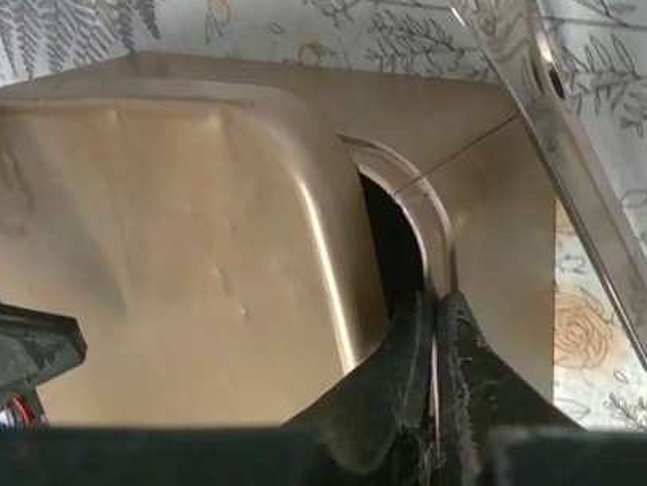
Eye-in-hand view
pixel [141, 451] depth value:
3.6 cm
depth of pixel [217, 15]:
23.7 cm
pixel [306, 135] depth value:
13.9 cm
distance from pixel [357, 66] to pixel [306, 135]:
7.6 cm
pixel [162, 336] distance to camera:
19.8 cm
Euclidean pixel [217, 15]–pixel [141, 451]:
22.0 cm
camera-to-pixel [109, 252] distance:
20.0 cm
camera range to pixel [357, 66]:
20.7 cm
